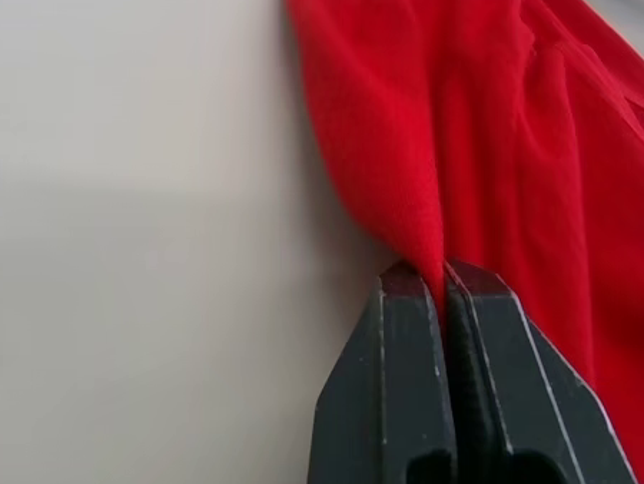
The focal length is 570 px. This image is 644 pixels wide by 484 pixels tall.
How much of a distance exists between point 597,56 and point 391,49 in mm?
92

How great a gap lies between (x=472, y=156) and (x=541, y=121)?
0.02 metres

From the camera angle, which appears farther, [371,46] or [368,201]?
[371,46]

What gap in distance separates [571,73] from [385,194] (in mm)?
84

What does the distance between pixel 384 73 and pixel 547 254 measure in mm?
56

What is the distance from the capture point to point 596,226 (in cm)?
12.3

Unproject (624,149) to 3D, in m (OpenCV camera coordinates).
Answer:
(0.074, -0.023, 0.132)

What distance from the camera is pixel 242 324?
102mm

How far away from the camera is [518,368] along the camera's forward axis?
0.06m

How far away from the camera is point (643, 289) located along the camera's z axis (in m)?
0.11

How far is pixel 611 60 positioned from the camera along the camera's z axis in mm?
187

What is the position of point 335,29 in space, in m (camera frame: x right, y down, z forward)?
(0.004, -0.056, 0.148)

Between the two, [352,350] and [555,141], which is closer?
[352,350]

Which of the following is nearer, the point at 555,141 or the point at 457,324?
the point at 457,324

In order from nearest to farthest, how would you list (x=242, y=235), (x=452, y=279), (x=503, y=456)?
1. (x=503, y=456)
2. (x=452, y=279)
3. (x=242, y=235)

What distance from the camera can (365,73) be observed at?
0.417 ft

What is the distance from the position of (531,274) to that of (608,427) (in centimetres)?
4.9

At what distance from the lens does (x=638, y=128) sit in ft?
0.51

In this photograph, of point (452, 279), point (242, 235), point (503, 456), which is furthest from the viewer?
point (242, 235)

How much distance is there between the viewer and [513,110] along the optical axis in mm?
129

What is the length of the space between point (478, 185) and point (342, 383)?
67 millimetres

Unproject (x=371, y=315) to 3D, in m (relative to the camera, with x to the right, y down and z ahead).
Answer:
(0.007, 0.010, 0.074)

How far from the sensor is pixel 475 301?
7.2cm
